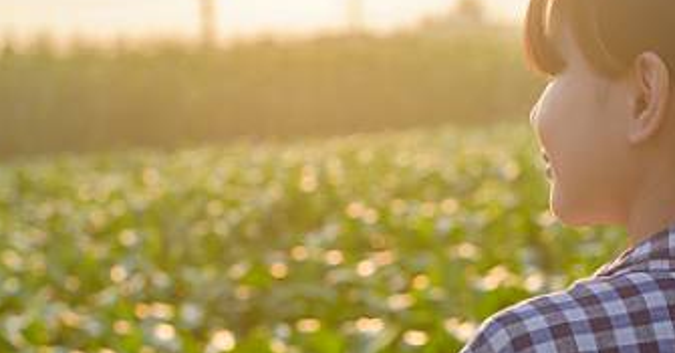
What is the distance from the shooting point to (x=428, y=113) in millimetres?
25616

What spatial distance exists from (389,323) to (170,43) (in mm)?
19476

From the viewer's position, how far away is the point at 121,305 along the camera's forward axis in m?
4.79

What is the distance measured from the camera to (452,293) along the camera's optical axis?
465 centimetres

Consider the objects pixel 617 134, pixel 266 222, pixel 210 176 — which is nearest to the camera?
pixel 617 134

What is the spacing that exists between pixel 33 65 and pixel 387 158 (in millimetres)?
12055

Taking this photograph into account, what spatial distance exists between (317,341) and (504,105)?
22.9 meters

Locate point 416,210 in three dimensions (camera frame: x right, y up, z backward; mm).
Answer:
(353, -154, -6951)

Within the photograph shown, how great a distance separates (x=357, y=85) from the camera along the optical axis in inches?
966

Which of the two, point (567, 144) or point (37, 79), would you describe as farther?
point (37, 79)

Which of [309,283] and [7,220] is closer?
[309,283]

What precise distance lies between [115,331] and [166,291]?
1.30m

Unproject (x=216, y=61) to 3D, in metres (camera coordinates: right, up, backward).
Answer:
(-1.79, 1.70, -23.14)

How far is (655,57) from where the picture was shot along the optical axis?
1407 millimetres

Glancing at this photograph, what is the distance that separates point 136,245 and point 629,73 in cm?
541

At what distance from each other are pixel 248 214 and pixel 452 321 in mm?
3575

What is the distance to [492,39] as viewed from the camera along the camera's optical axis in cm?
2840

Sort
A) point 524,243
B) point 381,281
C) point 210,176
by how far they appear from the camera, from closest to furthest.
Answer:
point 381,281
point 524,243
point 210,176

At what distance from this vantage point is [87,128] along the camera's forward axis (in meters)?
21.8

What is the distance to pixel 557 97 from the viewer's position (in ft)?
4.90

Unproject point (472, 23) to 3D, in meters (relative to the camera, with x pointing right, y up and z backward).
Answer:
(4.17, 4.73, -47.72)

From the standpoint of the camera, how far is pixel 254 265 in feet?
19.1

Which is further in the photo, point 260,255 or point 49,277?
point 260,255
